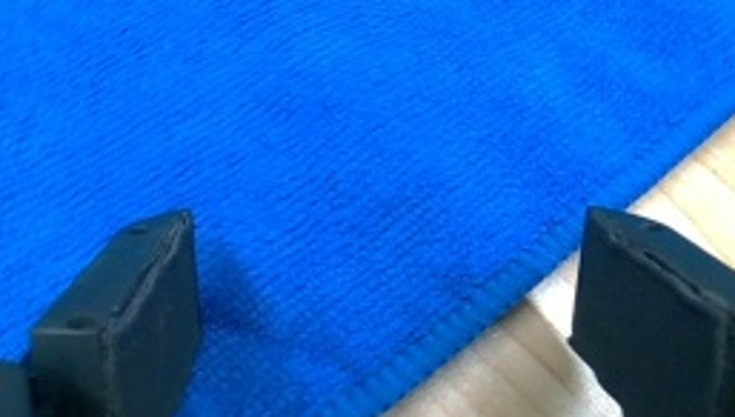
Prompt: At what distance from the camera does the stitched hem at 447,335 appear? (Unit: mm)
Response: 111

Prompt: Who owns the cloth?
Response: I can't tell from the photo who owns it.

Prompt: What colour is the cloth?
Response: The cloth is bright blue.

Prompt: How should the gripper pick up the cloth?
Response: Pinch a bit of the fabric at its edge between the two jaws, then lift it gently.

